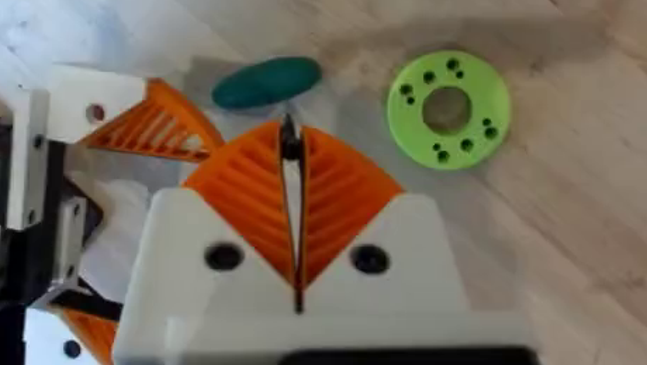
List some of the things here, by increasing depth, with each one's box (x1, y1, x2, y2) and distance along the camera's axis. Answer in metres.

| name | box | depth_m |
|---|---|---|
| green plastic disc | [387, 51, 511, 171] | 0.377 |
| teal oval object | [212, 56, 322, 110] | 0.397 |

